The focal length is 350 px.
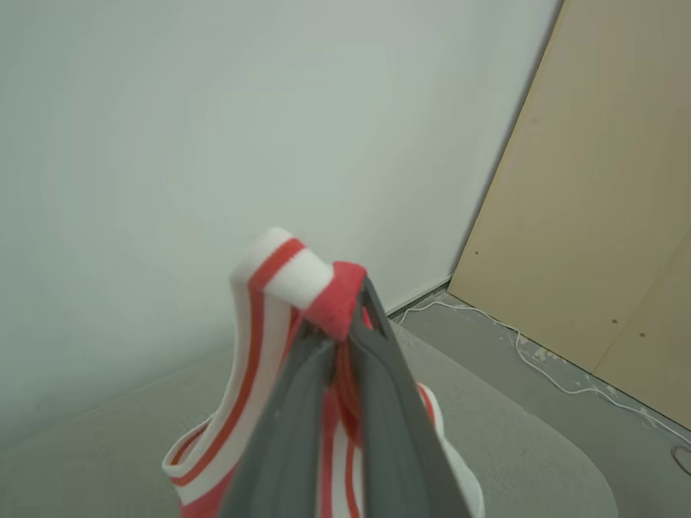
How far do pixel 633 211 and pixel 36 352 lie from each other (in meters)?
1.259

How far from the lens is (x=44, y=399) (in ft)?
1.369

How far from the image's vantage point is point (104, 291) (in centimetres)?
41.8

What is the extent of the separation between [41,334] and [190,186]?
24.1 cm

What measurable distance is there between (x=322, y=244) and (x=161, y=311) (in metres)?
0.303

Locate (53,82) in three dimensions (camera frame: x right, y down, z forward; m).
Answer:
(-0.272, -0.165, 0.304)

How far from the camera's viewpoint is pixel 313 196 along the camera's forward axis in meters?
0.613

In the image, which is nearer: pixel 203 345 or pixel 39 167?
pixel 39 167

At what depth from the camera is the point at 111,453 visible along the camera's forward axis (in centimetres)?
34.8

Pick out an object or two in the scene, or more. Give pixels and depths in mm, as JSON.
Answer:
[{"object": "wall", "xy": [95, 144], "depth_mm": 350}]

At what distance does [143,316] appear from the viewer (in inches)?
18.59

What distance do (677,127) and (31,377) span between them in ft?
4.355

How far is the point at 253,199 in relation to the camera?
0.519 metres

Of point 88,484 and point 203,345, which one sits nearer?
point 88,484

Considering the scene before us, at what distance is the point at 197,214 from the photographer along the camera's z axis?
1.528 ft

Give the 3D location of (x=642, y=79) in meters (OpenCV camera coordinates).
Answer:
(0.735, -0.444, 0.834)

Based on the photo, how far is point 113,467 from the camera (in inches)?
13.45

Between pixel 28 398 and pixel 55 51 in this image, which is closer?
pixel 55 51
